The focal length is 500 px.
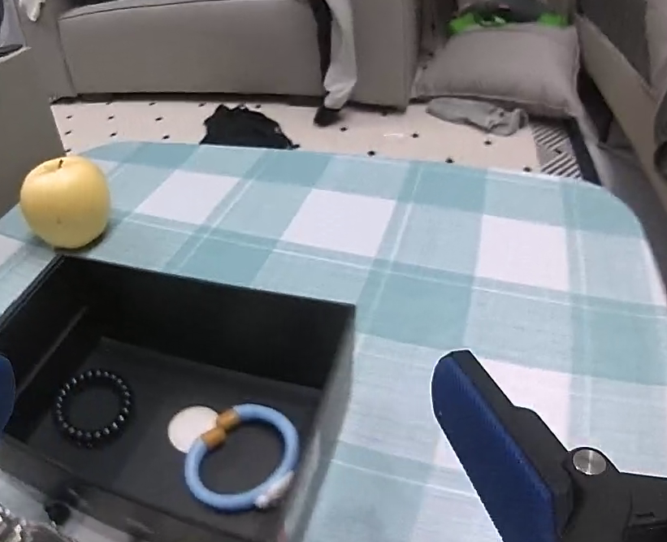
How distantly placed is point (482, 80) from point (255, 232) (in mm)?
1087

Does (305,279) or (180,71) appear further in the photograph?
(180,71)

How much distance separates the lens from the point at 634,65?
3.093 ft

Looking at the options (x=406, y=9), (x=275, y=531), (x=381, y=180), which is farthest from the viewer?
(x=406, y=9)

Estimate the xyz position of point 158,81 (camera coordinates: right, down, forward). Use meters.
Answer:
(-0.544, -0.599, 1.433)

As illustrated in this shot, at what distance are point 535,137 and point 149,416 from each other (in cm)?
122.8

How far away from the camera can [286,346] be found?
25.7cm

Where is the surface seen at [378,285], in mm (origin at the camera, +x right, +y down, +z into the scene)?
(31, 10, 345)

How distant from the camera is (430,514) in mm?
223

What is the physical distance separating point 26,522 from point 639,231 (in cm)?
47.8

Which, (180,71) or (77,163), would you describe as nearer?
(77,163)

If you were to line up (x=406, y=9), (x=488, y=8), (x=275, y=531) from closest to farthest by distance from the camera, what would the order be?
1. (x=275, y=531)
2. (x=406, y=9)
3. (x=488, y=8)

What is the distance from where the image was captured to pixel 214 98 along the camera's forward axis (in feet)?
4.852

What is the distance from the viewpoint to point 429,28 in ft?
5.472

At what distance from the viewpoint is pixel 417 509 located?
0.225 meters

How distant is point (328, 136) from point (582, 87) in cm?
80.2

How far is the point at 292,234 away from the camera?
38.9 cm

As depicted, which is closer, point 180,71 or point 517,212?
point 517,212

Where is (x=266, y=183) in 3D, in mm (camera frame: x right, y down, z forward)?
(-60, -79, 445)

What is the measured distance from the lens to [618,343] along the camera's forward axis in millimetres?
293

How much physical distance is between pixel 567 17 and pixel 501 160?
0.723 meters

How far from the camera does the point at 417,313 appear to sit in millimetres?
325

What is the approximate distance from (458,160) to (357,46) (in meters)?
0.392
